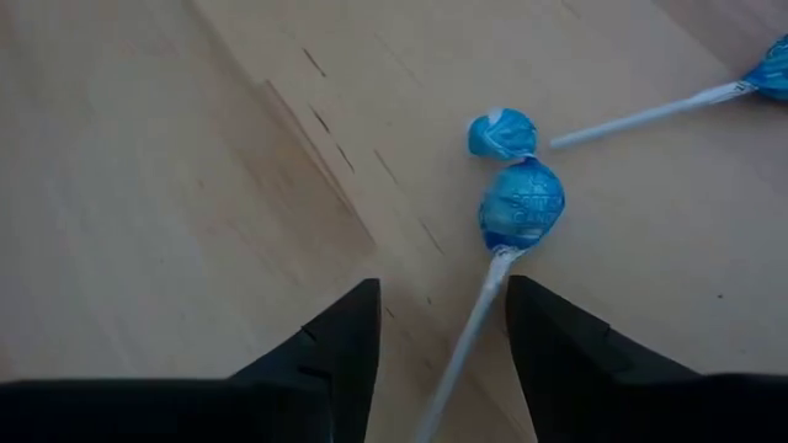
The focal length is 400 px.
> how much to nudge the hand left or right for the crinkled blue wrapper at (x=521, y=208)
Roughly 2cm to the right for the crinkled blue wrapper at (x=521, y=208).
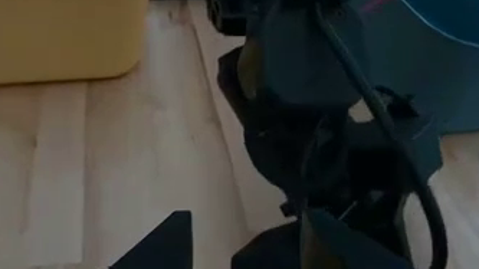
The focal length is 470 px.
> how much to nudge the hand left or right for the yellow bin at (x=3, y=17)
Roughly 19cm to the left for the yellow bin at (x=3, y=17).
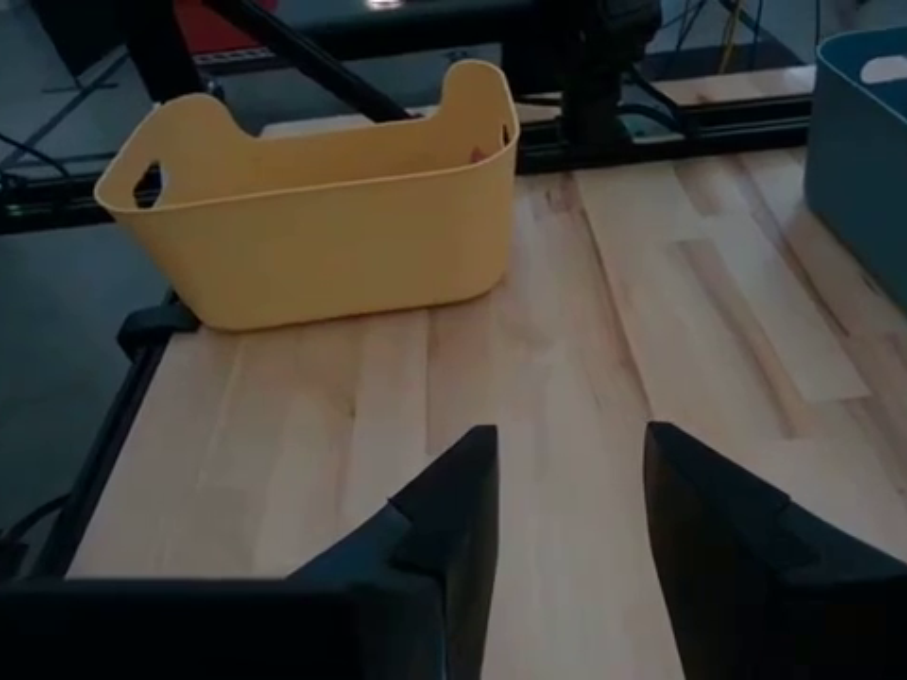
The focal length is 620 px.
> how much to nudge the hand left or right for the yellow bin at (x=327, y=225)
Roughly 12cm to the left for the yellow bin at (x=327, y=225).
